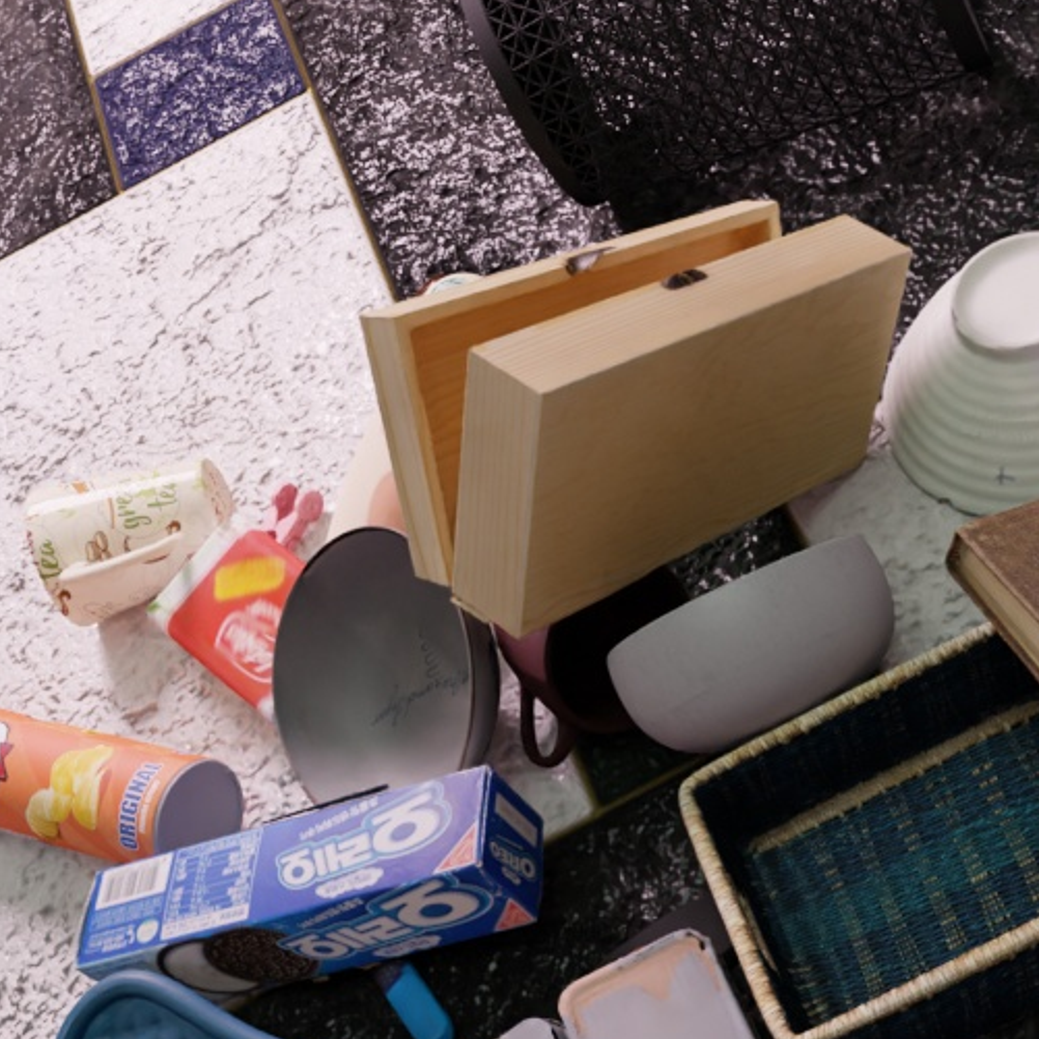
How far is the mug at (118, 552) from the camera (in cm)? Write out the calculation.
Endpoints: (27, 548), (233, 515)
Real span ~ 11.5 cm
Span in the image = sqrt((233 - 27)**2 + (548 - 515)**2) = 209 px
Focal length ~ 1900 px
Depth = focal length * real span / span in the image = 1900 * 11.5 / 209 = 104.5 cm
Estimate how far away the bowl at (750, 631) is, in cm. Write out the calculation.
Endpoints: (626, 714), (891, 589)
Real span ~ 13.2 cm
Span in the image = sqrt((891 - 626)**2 + (714 - 589)**2) = 293 px
Depth = focal length * real span / span in the image = 1900 * 13.2 / 293 = 85.6 cm
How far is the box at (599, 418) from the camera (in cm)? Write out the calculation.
Endpoints: (383, 439), (906, 286)
Real span ~ 25.4 cm
Span in the image = sqrt((906 - 383)**2 + (439 - 286)**2) = 545 px
Depth = focal length * real span / span in the image = 1900 * 25.4 / 545 = 88.6 cm
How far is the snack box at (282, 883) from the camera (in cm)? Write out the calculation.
Endpoints: (77, 957), (542, 836)
Real span ~ 22.5 cm
Span in the image = sqrt((542 - 77)**2 + (957 - 836)**2) = 480 px
Depth = focal length * real span / span in the image = 1900 * 22.5 / 480 = 89.1 cm
